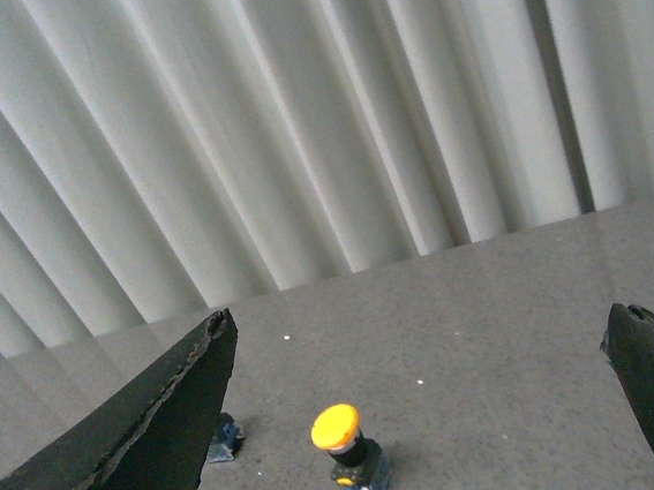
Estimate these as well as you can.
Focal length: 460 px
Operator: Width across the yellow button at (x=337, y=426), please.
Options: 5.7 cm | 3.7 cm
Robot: 3.7 cm
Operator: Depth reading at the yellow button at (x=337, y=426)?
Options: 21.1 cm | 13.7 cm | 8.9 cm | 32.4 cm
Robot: 32.4 cm
